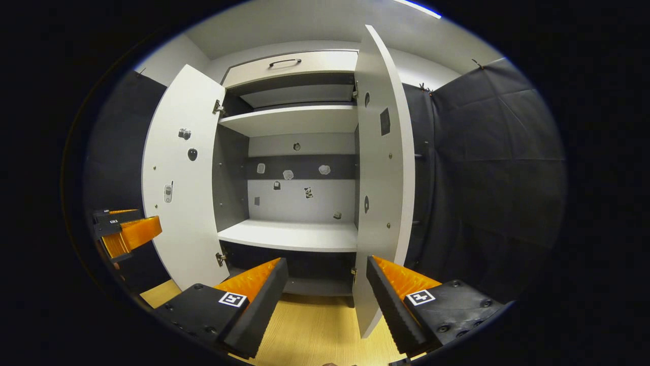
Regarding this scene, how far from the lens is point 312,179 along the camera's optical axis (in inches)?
26.51

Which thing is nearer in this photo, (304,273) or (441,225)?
(304,273)

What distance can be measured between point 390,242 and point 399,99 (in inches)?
7.62

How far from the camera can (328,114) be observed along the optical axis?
46.2cm

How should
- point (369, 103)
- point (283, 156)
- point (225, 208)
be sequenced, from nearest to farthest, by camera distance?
point (369, 103), point (225, 208), point (283, 156)

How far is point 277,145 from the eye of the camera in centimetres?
67.2

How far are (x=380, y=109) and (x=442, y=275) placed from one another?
43.08 inches

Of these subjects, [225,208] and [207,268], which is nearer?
[207,268]

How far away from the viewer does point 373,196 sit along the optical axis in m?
0.275

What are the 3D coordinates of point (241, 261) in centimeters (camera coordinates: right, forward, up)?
(-35.4, 55.0, -35.1)

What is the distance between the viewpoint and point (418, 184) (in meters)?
0.836

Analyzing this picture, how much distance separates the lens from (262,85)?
43.7 centimetres

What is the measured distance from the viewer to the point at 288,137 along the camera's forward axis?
66.7 cm

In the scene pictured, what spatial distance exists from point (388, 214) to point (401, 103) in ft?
0.500

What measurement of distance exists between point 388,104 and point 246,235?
0.559m

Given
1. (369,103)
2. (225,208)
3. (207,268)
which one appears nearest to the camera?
(369,103)

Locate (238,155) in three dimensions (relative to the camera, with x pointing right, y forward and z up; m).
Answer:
(-0.366, 0.600, 0.151)

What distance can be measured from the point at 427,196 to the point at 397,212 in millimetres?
857

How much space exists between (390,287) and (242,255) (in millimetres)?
692

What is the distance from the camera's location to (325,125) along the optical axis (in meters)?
0.570

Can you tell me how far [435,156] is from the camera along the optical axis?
0.838 metres

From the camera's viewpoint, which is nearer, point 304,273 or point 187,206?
point 187,206

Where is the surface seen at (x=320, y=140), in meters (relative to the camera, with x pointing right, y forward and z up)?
(-0.022, 0.662, 0.222)
